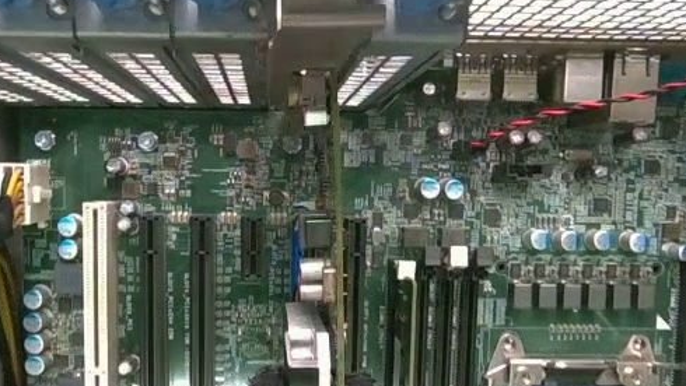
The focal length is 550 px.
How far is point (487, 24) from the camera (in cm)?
17.2
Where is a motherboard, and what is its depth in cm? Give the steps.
Position in the image: (513, 258)
Opposite edges: (23, 257), (677, 285)
Size in the image = √((677 - 23)² + (285 - 257)²) = 655 px
True size ≈ 27.2 cm
Distance = focal length · true size / size in the image = 550 · 27.2 / 655 = 22.8 cm
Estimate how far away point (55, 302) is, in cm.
22.4
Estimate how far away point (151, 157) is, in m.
0.222
